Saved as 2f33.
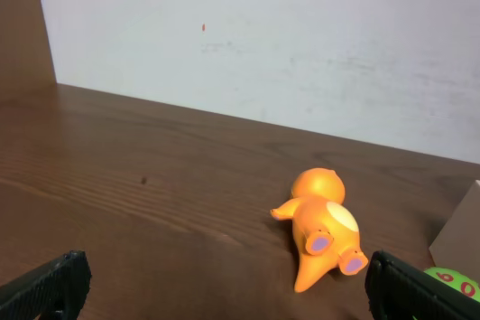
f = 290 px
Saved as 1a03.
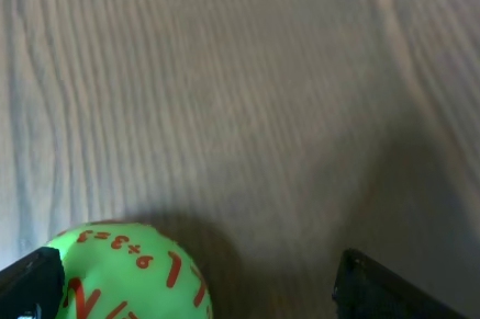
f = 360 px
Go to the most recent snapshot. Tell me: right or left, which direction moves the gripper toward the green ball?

Left.

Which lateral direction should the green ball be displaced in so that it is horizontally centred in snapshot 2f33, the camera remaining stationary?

Left.

